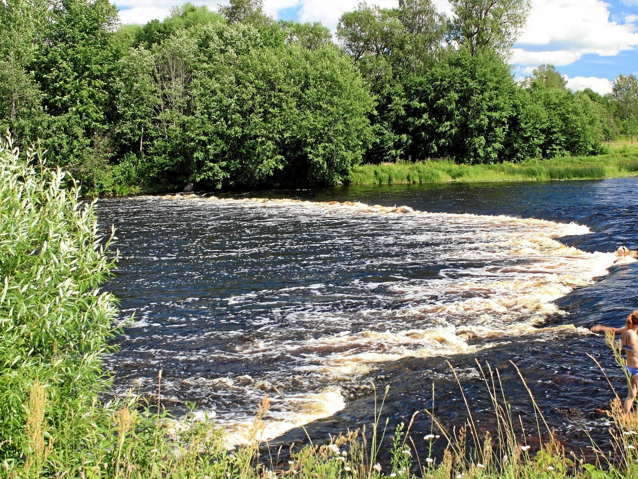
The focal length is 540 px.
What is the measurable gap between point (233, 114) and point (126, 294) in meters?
31.2

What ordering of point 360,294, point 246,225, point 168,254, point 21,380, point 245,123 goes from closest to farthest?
point 21,380, point 360,294, point 168,254, point 246,225, point 245,123

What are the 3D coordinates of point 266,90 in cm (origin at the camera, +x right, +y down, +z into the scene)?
(-433, -1231, 4522)

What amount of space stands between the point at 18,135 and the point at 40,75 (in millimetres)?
6616

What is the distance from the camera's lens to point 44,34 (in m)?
46.0

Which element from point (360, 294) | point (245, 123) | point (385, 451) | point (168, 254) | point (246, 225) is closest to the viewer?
point (385, 451)

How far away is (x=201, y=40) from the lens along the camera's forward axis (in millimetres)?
54202

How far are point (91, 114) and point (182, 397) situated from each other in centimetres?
4226

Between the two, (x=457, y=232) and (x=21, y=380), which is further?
(x=457, y=232)

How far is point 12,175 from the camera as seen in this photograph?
20.1ft

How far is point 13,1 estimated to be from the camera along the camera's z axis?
53.4 meters

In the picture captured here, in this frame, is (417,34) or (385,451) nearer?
(385,451)

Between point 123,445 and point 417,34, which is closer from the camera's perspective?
point 123,445

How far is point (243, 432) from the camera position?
25.1ft

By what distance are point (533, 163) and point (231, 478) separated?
158 feet

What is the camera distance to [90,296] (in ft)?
19.7

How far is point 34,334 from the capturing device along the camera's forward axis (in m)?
5.56

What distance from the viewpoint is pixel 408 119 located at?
180ft

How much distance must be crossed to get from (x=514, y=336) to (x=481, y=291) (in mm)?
3365

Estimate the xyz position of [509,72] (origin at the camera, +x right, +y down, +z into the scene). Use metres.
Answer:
(19.39, -16.91, 54.39)

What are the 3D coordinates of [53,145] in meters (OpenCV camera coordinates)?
(-20.82, -7.35, 43.42)

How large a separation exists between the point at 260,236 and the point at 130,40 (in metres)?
49.4

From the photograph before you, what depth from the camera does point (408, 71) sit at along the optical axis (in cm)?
5905
